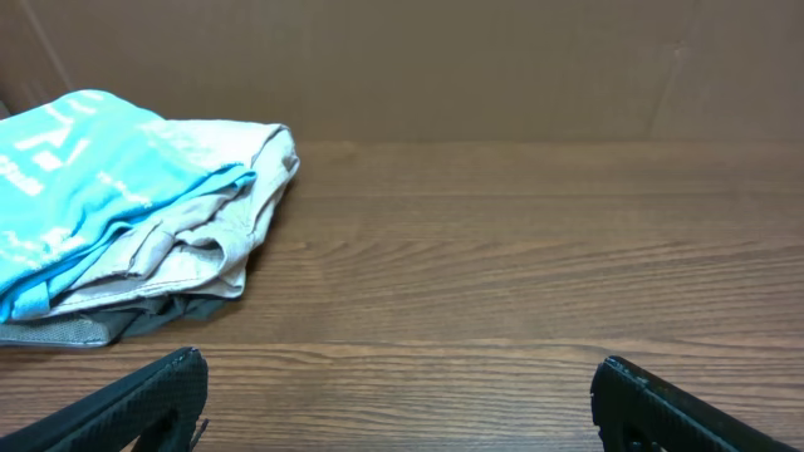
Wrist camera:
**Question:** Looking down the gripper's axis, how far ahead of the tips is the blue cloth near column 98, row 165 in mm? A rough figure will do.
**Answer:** 246 mm

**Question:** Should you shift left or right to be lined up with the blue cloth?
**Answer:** left

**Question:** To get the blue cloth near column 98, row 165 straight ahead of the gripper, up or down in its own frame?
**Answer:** down

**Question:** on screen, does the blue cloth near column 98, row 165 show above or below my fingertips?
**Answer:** above

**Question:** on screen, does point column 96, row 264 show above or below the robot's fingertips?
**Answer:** above

